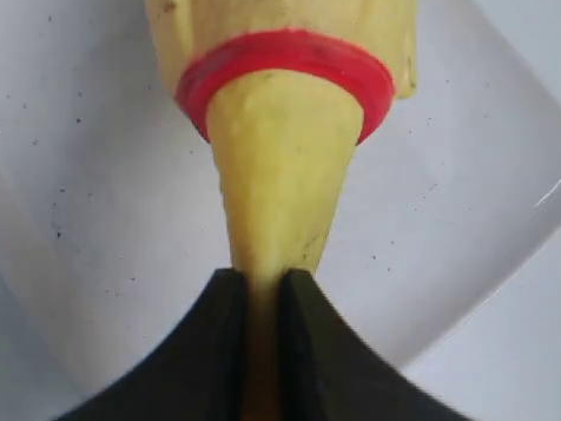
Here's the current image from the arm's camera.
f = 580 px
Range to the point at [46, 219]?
Roughly 0.23 m

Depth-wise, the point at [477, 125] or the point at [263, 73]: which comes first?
The point at [263, 73]

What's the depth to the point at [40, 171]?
Roughly 0.23 m

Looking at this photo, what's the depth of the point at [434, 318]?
Roughly 0.26 m

